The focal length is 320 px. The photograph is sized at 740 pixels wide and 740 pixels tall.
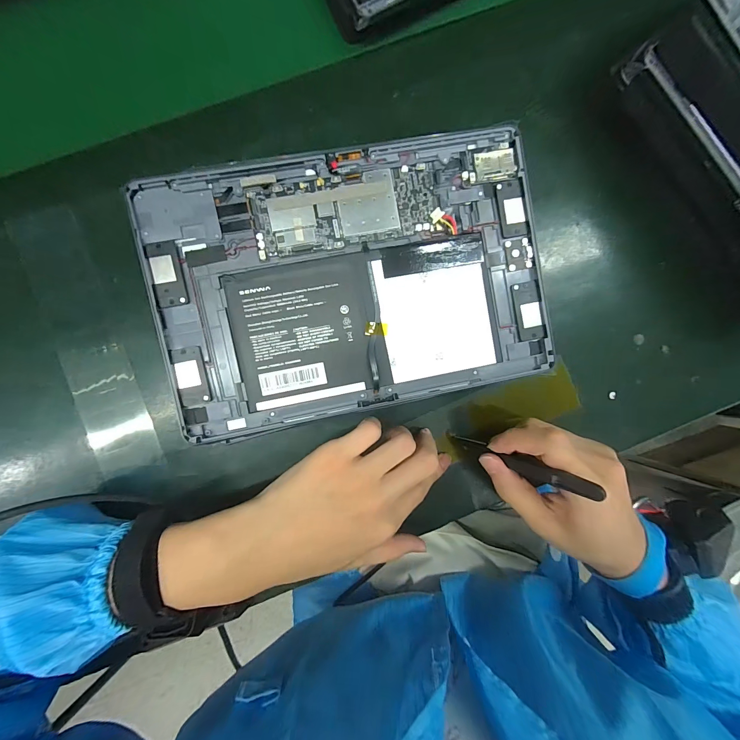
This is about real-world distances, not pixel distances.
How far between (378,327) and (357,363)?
0.092 feet

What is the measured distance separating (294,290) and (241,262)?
0.126ft

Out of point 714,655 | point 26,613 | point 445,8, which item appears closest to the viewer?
point 26,613

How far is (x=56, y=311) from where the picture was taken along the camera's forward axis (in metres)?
0.25

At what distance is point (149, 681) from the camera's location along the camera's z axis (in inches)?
42.36

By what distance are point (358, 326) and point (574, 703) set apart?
0.26 meters

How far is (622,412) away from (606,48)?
0.30 m

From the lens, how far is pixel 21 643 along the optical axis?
0.17 meters

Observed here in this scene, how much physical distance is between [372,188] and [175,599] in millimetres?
281

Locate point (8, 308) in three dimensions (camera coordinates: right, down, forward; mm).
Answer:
(-276, -47, 246)

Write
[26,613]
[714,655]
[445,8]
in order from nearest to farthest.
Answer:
1. [26,613]
2. [714,655]
3. [445,8]

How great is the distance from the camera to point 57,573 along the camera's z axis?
0.611ft

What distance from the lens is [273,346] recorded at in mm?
211

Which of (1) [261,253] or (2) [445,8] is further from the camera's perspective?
(2) [445,8]

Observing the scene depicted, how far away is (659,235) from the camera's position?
0.882 feet

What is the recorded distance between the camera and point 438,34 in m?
0.28

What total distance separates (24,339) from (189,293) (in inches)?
6.33

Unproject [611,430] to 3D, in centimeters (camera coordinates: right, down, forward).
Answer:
(21.0, 5.2, 28.0)

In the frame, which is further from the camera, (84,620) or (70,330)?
(70,330)

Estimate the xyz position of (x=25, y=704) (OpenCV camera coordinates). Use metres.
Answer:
(-0.213, 0.207, 0.199)

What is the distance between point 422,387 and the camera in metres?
0.22

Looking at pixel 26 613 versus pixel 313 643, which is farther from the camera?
pixel 313 643

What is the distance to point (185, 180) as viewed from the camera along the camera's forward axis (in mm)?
200
